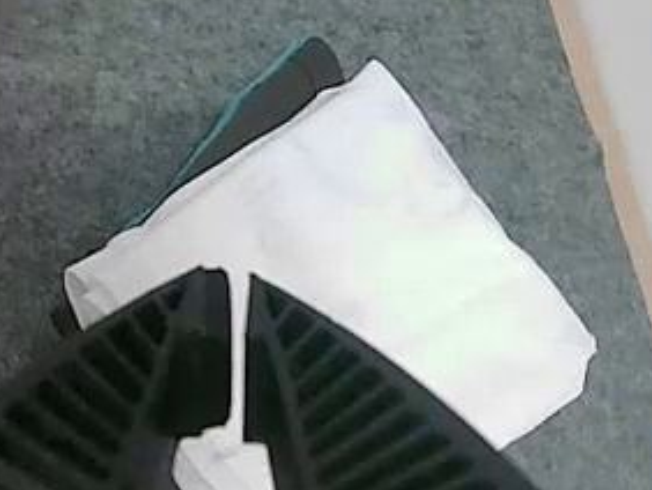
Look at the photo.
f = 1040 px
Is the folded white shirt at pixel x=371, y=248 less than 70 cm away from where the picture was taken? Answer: yes
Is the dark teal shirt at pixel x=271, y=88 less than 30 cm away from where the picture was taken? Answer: no
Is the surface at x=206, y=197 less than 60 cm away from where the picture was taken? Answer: yes
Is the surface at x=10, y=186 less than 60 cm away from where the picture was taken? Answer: yes
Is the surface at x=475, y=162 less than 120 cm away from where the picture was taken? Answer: yes
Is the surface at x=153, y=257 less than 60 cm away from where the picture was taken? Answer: yes
